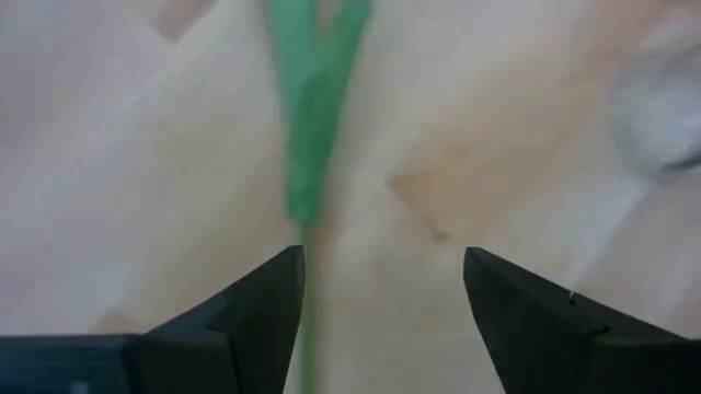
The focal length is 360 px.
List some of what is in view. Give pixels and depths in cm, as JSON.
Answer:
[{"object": "stem", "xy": [312, 142], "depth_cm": 13.7}]

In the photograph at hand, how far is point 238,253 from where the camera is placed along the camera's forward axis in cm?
13.5

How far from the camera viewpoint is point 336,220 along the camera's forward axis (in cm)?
14.0

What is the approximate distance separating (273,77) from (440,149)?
2.81 inches

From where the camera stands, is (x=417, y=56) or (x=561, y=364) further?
(x=417, y=56)

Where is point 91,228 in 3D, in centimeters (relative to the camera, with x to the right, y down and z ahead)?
(-9.6, 1.0, 12.8)

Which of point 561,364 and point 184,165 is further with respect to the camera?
point 184,165

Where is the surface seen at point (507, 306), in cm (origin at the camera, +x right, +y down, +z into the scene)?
(3.5, 2.5, 8.1)

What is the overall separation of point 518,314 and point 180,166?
12.1cm

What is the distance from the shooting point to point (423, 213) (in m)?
0.142

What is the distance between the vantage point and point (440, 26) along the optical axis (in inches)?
5.57

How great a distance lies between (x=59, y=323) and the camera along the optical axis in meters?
0.124

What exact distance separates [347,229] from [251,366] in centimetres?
7.9

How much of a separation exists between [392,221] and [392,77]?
0.057 m

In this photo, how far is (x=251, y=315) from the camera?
65mm

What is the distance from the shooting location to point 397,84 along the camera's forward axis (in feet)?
0.459

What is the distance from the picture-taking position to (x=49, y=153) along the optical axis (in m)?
0.126
